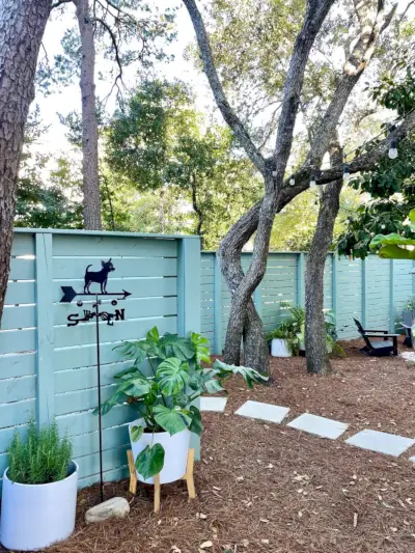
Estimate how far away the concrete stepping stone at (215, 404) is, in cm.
376.8
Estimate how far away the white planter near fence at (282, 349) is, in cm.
607.0
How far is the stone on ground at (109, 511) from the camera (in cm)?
208.4
